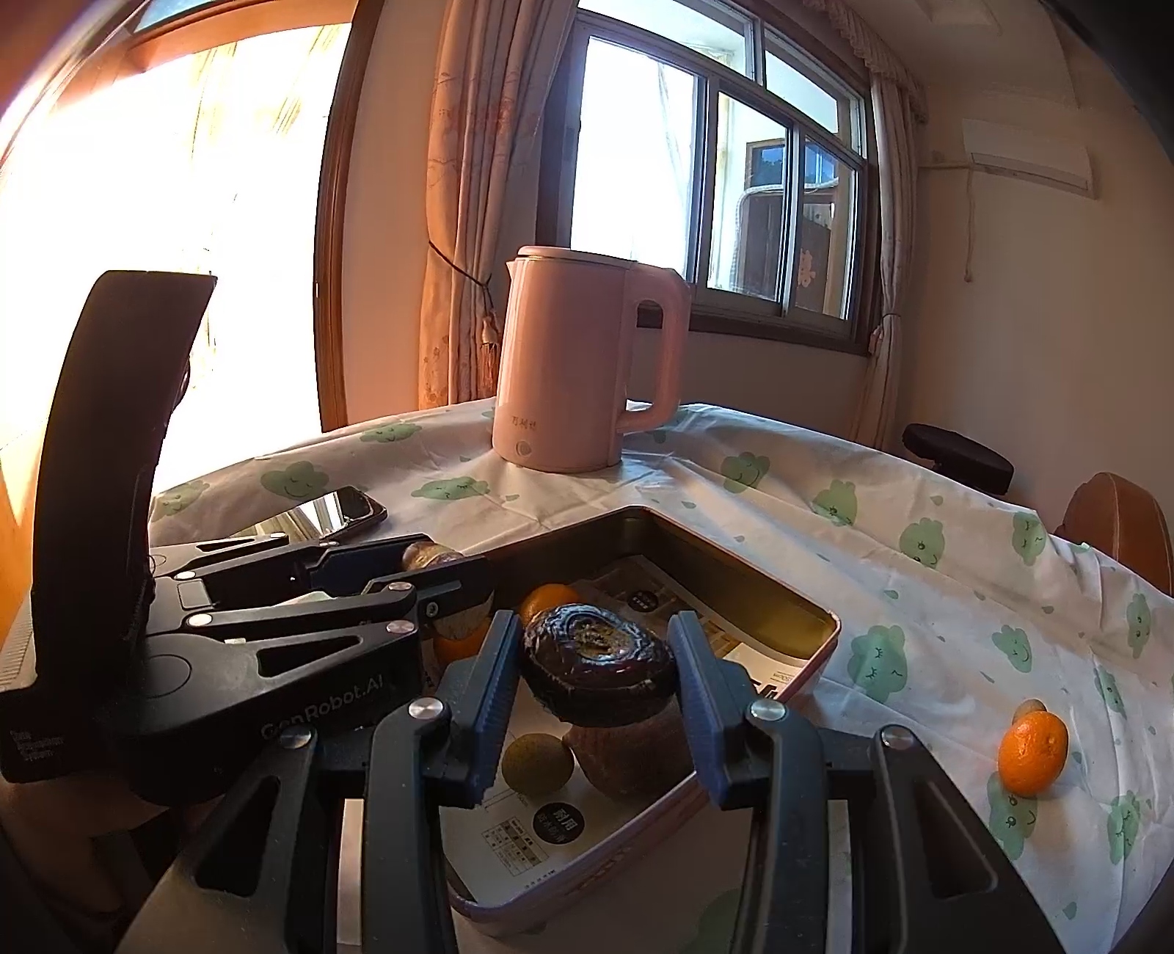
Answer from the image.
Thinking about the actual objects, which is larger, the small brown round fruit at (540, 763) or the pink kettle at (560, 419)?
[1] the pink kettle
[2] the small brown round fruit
[1] the pink kettle
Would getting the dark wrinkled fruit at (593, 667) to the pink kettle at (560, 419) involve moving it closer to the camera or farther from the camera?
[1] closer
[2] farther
[2] farther
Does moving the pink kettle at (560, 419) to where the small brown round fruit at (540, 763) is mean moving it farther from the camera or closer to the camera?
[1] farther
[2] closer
[2] closer
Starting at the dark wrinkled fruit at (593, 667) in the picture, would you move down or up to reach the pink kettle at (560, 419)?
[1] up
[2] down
[1] up
